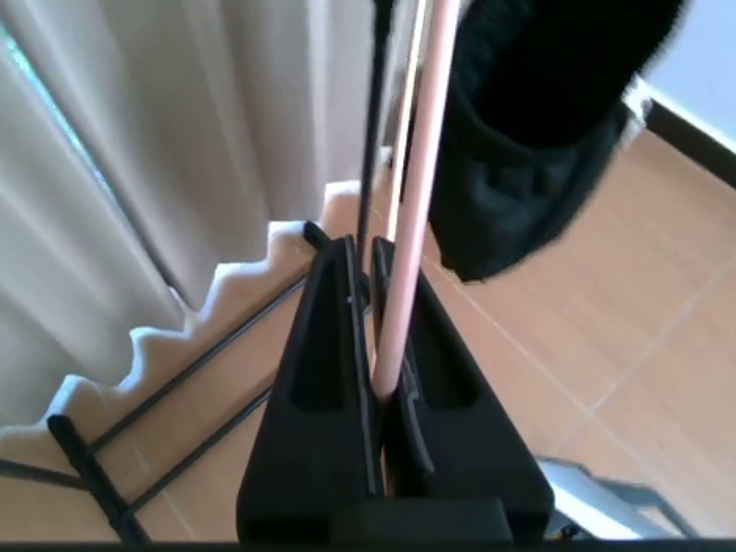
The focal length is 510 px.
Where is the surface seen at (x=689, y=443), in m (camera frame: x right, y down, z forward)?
(0.700, 0.367, 1.171)

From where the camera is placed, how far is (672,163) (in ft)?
5.050

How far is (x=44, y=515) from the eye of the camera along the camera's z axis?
3.324ft

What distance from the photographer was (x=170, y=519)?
102.0cm

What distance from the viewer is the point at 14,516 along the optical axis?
39.75 inches

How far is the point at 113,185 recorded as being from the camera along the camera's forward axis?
2.463 ft

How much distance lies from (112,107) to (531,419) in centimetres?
103.1

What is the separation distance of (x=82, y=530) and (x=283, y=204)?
842mm

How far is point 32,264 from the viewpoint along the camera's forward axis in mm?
777

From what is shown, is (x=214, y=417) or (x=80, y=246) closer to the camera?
(x=80, y=246)

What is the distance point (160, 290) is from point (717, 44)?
1.461 m

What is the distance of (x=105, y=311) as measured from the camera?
3.356 ft

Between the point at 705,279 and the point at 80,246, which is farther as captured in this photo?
the point at 705,279

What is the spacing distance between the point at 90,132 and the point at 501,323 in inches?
38.74

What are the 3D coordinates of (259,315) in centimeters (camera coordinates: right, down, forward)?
(-27.0, 9.9, 123.9)

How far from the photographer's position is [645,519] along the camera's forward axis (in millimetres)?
881

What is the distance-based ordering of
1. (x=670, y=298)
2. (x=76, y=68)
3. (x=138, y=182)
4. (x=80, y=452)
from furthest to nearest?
(x=670, y=298) > (x=80, y=452) > (x=138, y=182) > (x=76, y=68)

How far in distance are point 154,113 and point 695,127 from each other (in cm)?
144.2

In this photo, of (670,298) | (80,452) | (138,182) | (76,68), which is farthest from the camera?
(670,298)

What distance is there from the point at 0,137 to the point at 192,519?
80.6cm

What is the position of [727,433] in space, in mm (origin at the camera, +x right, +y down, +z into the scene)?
(787, 348, 1186)

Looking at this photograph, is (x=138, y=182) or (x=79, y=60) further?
(x=138, y=182)

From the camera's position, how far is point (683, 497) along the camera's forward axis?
3.672 ft
